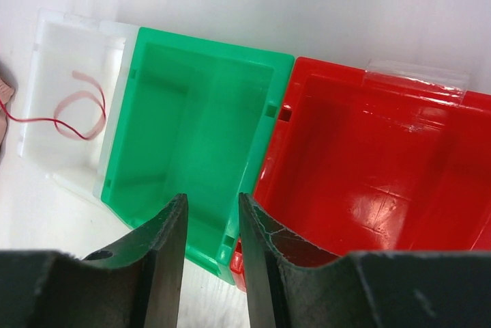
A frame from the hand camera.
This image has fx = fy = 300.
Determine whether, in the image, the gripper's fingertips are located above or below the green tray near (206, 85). below
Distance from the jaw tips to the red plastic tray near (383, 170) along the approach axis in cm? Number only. 5.8
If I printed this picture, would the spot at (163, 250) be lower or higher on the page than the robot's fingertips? lower
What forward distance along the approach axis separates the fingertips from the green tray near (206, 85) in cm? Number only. 15.6
